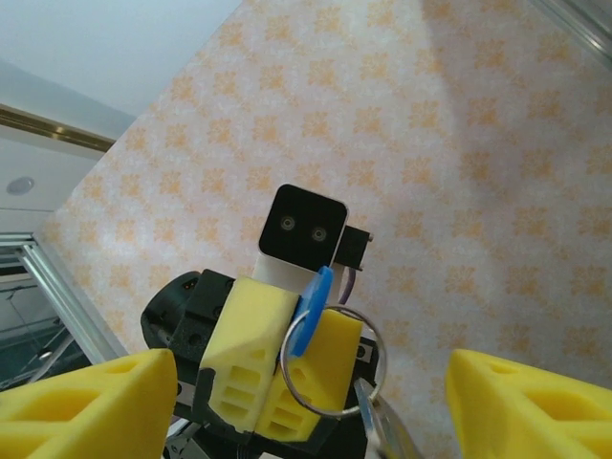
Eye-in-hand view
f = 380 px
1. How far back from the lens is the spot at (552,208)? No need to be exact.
around 589 mm
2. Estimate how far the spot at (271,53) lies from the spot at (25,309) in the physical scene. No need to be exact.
around 4490 mm
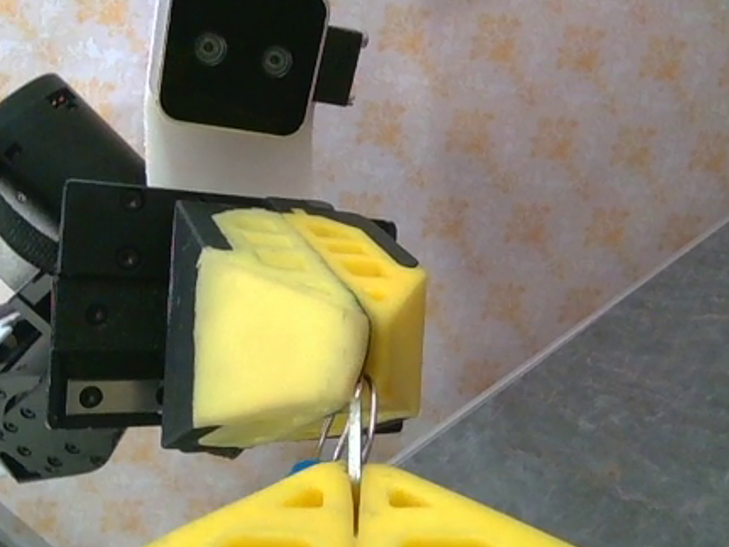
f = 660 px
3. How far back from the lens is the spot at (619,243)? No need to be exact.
around 752 mm
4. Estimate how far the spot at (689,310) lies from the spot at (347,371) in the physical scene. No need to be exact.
around 580 mm
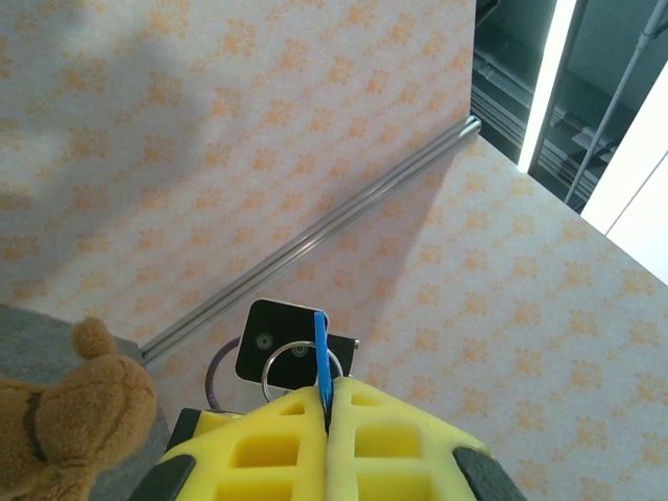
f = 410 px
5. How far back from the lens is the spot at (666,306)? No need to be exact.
around 728 mm
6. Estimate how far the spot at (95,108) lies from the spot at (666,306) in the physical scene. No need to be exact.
around 965 mm
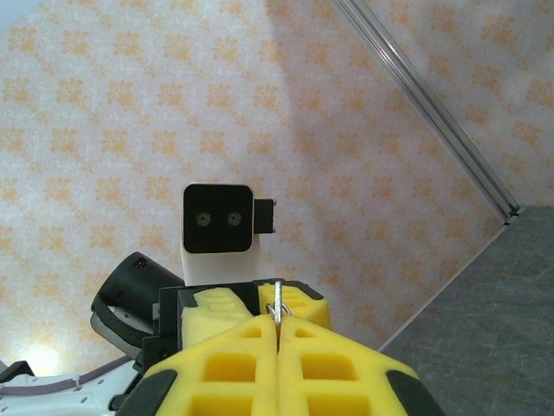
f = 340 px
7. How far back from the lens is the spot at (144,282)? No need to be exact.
around 254 mm
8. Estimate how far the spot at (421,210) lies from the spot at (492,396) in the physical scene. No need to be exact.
around 394 mm
